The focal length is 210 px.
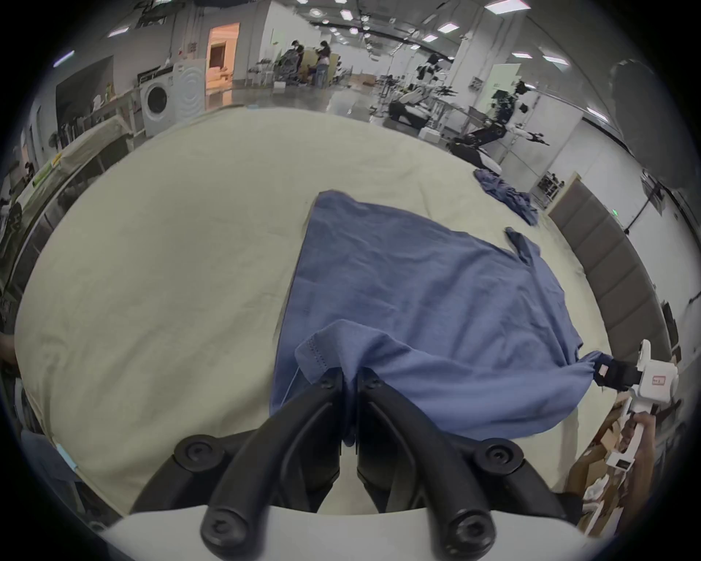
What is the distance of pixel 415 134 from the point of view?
2634mm

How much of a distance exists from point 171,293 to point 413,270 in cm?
28.2

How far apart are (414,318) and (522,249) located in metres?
0.406

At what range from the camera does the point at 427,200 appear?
0.385 m

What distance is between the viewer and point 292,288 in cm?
19.7

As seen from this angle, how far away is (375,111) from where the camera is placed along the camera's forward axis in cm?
298.5

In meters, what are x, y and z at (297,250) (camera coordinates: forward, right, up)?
(0.231, -0.060, 0.035)

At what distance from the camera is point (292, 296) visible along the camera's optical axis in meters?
0.192

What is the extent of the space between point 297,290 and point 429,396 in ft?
0.520

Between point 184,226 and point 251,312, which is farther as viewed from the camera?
point 184,226

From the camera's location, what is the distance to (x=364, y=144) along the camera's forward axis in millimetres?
503

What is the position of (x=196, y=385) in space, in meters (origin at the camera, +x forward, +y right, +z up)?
(0.126, -0.127, -0.086)

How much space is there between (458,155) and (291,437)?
275.5 cm

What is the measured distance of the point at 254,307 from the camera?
0.180m

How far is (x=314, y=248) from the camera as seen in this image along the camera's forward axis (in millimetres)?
234

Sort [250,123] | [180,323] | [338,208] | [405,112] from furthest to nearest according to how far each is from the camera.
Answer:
[405,112]
[250,123]
[338,208]
[180,323]

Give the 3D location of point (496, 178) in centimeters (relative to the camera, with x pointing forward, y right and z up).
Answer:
(60.5, 56.4, 39.6)

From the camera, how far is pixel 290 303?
0.615 feet

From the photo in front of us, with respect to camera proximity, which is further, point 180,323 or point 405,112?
point 405,112

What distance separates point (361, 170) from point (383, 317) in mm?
325

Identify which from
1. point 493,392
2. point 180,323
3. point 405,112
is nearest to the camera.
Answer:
point 180,323

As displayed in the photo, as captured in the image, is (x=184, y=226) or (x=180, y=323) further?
(x=184, y=226)

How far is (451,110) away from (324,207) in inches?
164.76
